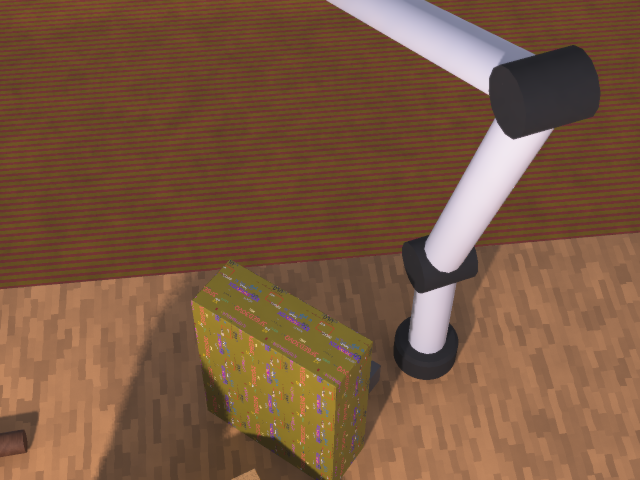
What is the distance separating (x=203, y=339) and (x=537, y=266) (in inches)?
18.00

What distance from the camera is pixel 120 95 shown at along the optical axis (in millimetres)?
2670

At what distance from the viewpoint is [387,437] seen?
44.63 inches

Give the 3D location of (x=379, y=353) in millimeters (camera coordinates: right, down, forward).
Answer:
(68, 129, 1199)

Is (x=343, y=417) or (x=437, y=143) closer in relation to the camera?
(x=343, y=417)

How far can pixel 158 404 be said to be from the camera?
115.6cm

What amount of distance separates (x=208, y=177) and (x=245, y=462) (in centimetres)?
145.2

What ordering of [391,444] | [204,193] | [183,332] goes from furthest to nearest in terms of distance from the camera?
[204,193]
[183,332]
[391,444]

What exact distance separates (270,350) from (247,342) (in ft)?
0.094

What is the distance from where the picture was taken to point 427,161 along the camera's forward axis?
253.9cm

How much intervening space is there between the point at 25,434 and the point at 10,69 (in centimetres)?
180.0

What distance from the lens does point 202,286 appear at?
1.255 meters

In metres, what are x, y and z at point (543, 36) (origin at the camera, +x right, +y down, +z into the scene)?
(0.600, -0.547, 2.824)

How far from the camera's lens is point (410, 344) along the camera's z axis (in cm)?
116.6

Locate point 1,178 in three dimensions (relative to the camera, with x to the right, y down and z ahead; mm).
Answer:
(-755, -146, 2494)

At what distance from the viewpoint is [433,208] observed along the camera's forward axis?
8.030ft

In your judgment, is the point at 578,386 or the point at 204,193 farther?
the point at 204,193

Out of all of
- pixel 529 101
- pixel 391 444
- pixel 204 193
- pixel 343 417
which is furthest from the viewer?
pixel 204 193

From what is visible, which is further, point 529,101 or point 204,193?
point 204,193

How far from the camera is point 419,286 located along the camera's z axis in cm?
104.8

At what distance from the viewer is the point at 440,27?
0.840 m

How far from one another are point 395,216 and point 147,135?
0.650 meters

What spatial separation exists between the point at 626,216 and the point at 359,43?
847 mm
